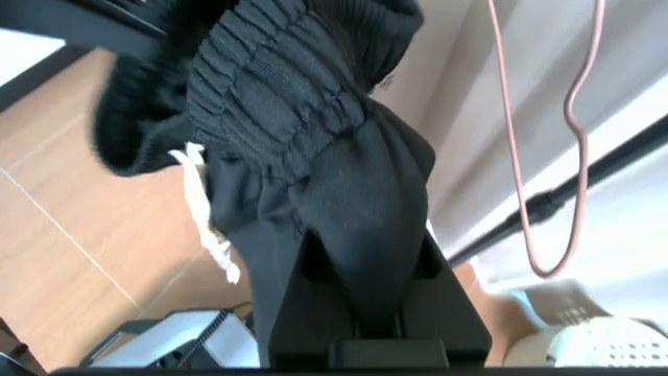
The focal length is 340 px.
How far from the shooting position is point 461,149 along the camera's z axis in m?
0.779

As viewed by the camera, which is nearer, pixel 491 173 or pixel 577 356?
pixel 491 173

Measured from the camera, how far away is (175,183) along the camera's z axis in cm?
125.6

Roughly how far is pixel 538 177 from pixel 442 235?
514 mm

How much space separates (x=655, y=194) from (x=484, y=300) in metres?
0.724

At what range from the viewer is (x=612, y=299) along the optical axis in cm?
79.1

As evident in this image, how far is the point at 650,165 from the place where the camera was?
53.3 centimetres

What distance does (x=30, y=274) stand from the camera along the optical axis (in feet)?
3.610

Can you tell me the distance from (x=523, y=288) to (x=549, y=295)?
79 mm

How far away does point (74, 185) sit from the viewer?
48.49 inches

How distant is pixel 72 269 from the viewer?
111.3 centimetres

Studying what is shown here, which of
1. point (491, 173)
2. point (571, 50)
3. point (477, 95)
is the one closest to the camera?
point (571, 50)

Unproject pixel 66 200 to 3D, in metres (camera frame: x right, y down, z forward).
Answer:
(-0.968, 0.039, 1.208)

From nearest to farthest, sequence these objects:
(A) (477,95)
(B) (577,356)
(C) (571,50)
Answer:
(C) (571,50)
(A) (477,95)
(B) (577,356)

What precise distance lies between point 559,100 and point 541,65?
0.232ft

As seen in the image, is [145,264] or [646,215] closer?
[646,215]

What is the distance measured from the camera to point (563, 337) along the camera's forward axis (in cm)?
88.9

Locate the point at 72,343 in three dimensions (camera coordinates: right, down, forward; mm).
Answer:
(-804, 476, 1026)

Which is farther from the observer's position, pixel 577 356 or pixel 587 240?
pixel 577 356

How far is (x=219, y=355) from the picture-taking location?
84.0 cm

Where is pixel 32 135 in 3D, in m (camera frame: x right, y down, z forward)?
(-1.179, -0.213, 1.305)

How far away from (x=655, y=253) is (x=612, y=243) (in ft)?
0.210

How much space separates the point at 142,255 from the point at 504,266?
1179 mm
